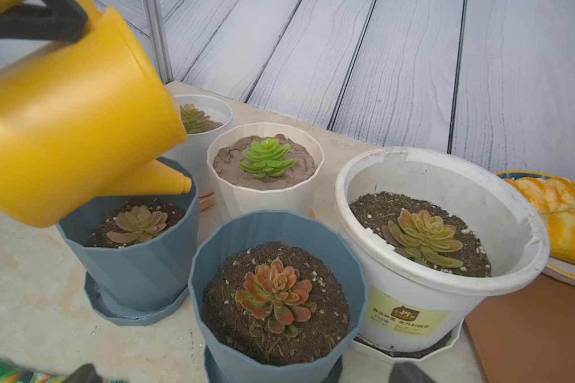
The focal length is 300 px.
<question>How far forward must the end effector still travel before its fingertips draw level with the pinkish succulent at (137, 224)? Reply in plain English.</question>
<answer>Counting only the direction the gripper points, the pinkish succulent at (137, 224) is ahead of the jaw tips by 21.3 cm.</answer>
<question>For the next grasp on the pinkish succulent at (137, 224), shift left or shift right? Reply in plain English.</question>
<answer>To reach the pinkish succulent at (137, 224), the hand has to go left.</answer>
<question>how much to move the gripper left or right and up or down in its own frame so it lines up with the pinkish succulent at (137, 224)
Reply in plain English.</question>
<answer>The alignment correction needed for the pinkish succulent at (137, 224) in the tool frame is 12.1 cm left and 8.0 cm down.</answer>
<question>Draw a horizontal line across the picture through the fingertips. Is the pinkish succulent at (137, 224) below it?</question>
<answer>No.</answer>
